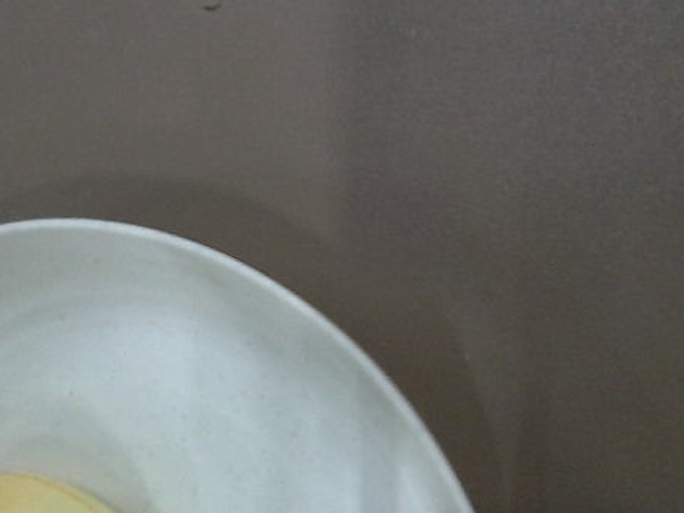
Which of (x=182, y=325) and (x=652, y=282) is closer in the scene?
(x=652, y=282)

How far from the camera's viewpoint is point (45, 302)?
184 mm

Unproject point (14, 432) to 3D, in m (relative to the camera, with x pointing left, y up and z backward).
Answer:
(0.085, -0.046, -0.194)

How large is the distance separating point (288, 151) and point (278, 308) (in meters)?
0.037

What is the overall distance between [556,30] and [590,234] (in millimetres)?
45

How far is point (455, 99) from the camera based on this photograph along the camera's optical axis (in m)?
0.158

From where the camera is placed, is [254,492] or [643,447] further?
[254,492]

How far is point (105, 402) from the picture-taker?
18.5 centimetres

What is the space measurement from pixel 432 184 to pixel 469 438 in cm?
5.8

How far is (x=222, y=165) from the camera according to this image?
176 millimetres

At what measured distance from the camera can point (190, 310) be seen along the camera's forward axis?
174 mm

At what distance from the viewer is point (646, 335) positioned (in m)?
0.150

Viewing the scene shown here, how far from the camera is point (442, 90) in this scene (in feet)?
0.519

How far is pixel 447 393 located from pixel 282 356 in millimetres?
39

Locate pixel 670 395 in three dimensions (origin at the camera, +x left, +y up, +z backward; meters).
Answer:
(-0.070, -0.030, -0.150)

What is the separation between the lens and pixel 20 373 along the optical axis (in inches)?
7.53

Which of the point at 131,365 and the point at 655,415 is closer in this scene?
the point at 655,415

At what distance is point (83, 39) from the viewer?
0.607 ft

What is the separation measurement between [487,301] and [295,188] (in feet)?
0.172

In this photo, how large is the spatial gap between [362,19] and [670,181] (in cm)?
7.7

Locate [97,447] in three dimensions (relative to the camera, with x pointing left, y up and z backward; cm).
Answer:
(6.2, -4.8, -18.8)
